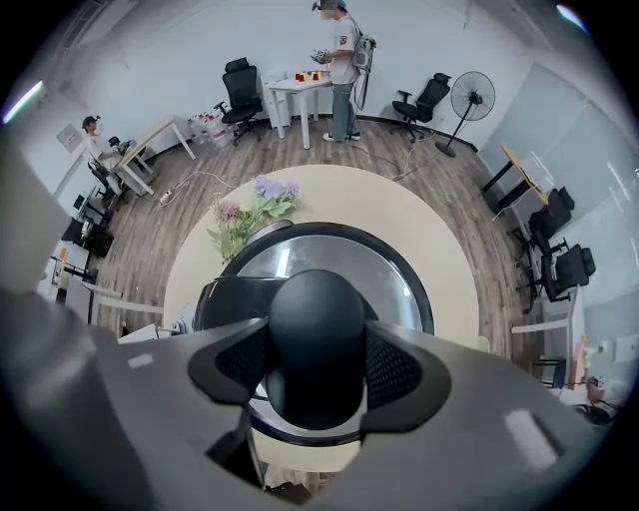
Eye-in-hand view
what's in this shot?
A fisheye view of a gripper over a round cream table with a glass-lidded pan and some artificial-looking flowers, in a room with desks, office chairs, a fan and two people.
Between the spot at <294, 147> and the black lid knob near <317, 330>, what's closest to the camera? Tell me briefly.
Should be the black lid knob near <317, 330>.
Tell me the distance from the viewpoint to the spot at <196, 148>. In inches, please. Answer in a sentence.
It's about 81.8 inches away.
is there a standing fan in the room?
Yes, there's a standing fan near the back wall.
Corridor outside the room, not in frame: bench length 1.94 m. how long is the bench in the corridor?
The corridor bench is 1.94 m long.
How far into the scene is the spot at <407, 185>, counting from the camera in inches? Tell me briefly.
59.0 inches.
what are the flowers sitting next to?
The flowers are next to the pan with the glass lid.
